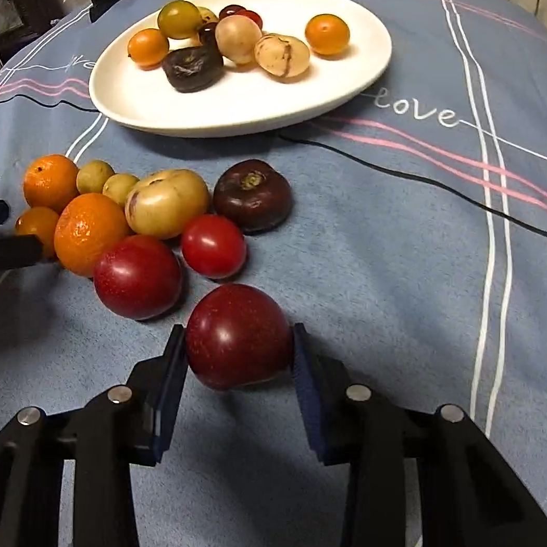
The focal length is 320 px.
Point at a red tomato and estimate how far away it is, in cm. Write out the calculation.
Location: (214, 247)
Opposite edges: (185, 228), (243, 264)
Size in pixels = √((243 - 185)² + (264 - 228)²) = 68 px
True size ≈ 3.2 cm
Depth = focal length · true size / size in pixels = 320 · 3.2 / 68 = 15.1 cm
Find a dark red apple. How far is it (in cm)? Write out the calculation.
Location: (237, 329)
Opposite edges: (186, 346), (287, 322)
Size in pixels = √((287 - 186)² + (346 - 322)²) = 104 px
True size ≈ 3.6 cm
Depth = focal length · true size / size in pixels = 320 · 3.6 / 104 = 11.1 cm
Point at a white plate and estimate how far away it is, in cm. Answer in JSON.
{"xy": [139, 98], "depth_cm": 23.5}
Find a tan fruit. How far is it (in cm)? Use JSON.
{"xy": [119, 185], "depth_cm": 17.7}
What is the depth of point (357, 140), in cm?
18.4
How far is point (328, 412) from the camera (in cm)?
7.1
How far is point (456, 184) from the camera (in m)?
0.157
